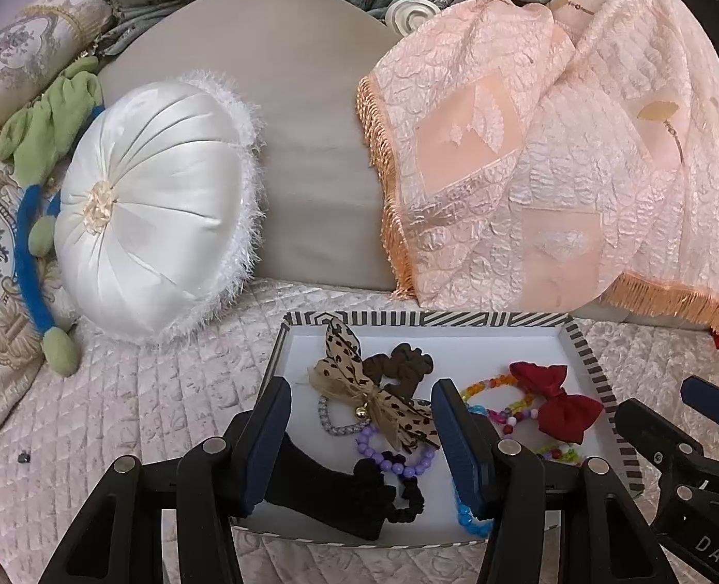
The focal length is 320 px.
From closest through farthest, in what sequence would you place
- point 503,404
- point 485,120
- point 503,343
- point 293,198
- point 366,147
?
point 503,404, point 485,120, point 503,343, point 366,147, point 293,198

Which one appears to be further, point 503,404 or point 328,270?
point 328,270

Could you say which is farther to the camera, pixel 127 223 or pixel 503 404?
pixel 127 223

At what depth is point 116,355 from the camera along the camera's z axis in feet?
1.094

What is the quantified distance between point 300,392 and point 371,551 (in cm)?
16.1

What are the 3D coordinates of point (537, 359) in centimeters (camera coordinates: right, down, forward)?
(19.7, 7.2, 30.7)

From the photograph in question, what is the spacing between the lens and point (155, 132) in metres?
0.283

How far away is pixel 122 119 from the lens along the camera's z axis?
0.925ft

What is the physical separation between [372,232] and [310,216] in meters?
0.089

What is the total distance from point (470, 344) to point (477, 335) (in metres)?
0.015

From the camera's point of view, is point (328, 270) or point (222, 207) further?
point (328, 270)

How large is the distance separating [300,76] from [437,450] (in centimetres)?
45.0

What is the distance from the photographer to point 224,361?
1.085ft

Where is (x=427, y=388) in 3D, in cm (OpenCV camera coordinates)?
(6.4, 9.1, 28.9)

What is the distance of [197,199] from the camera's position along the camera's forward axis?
0.301 m

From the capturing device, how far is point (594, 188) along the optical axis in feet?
0.922

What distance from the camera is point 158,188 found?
0.957ft

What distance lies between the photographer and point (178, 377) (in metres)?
0.310

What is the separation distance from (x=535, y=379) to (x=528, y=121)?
10.92 inches

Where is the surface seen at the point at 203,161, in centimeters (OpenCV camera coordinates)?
(-17.1, -14.6, 30.1)

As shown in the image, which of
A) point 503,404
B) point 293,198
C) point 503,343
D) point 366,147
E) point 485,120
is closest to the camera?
point 503,404

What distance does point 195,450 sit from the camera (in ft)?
0.228

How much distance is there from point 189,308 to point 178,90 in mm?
282
